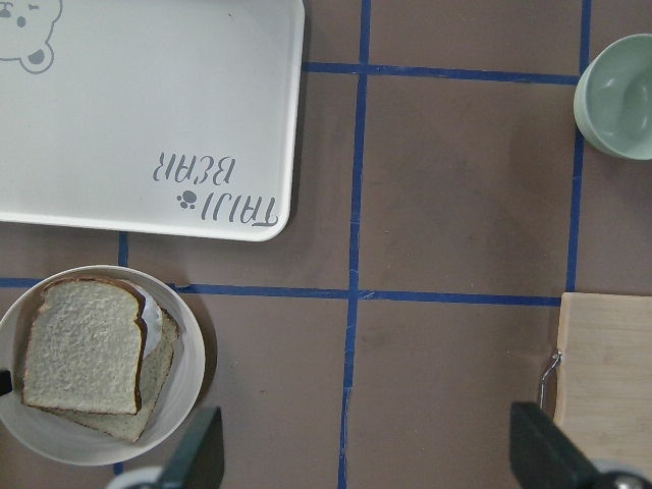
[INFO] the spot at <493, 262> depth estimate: 0.508 m
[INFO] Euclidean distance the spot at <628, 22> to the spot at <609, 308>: 0.305 m
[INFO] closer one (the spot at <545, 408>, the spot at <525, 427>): the spot at <525, 427>
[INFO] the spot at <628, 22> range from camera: 0.497 m
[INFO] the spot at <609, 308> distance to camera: 0.503 m
